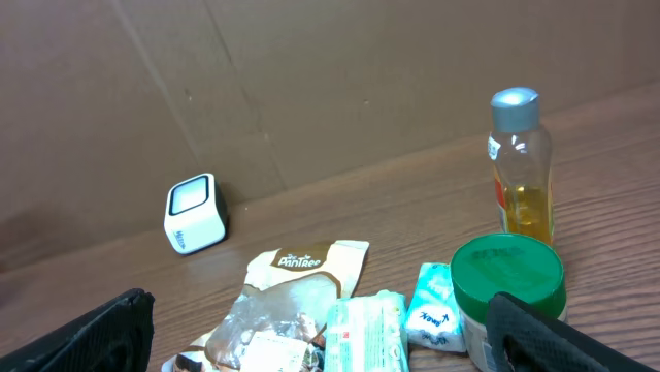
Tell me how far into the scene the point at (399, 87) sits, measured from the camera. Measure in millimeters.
565
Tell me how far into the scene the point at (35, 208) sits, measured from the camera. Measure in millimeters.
732
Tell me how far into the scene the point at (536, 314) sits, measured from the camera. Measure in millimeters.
76
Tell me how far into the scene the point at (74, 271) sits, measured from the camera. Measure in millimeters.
661
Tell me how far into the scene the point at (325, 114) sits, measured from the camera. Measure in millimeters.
593
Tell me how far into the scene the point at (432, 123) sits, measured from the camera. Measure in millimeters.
587
